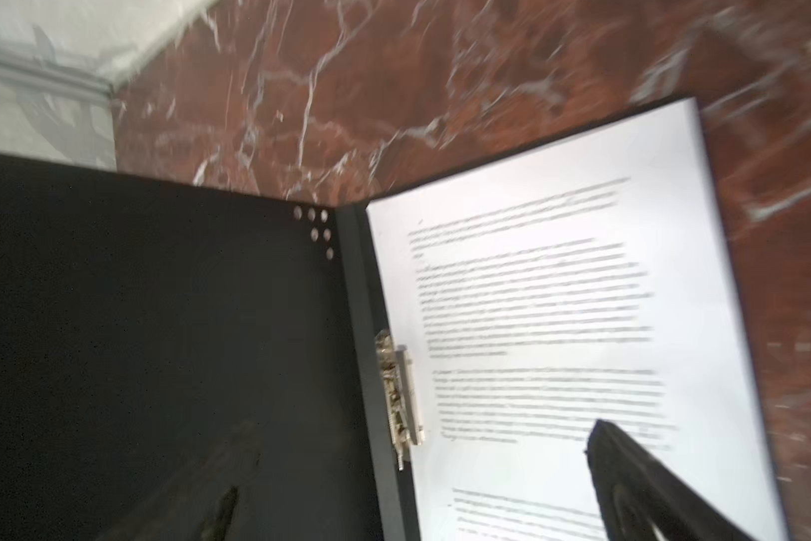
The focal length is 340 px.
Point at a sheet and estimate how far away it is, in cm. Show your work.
Pixel: (556, 269)
Endpoints: (416, 388), (740, 319)
Span in the image = sqrt((740 - 416)^2 + (388 - 319)^2) = 331 px
True span: about 20.3 cm
Depth = focal length * true span / span in the image = 340 * 20.3 / 331 = 20.9 cm
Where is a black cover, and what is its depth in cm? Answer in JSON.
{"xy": [157, 402], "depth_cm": 18.0}
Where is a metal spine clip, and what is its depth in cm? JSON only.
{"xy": [406, 429], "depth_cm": 27.2}
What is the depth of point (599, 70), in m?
0.20
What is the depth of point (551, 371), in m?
0.21
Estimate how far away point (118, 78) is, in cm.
55.2
